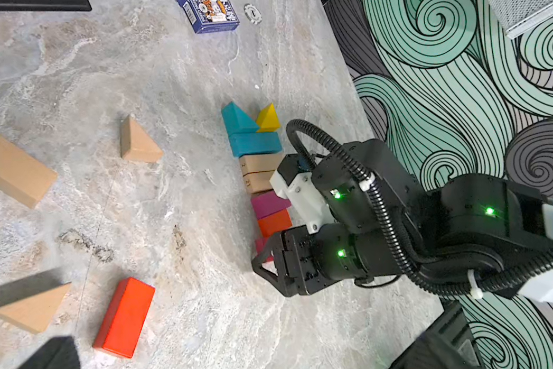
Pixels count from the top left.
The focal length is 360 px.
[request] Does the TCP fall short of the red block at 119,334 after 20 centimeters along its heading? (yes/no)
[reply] No.
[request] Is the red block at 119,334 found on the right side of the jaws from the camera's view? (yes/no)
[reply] No.
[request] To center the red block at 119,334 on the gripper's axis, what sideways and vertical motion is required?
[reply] 10.7 centimeters to the left, 18.8 centimeters down.
